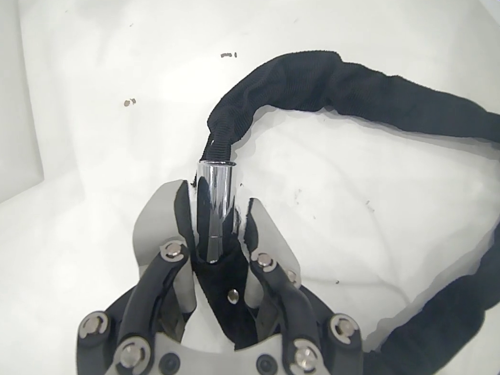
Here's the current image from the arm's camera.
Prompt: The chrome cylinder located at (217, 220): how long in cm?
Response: 4.7 cm

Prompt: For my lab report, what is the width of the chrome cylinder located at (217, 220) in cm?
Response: 1.8 cm

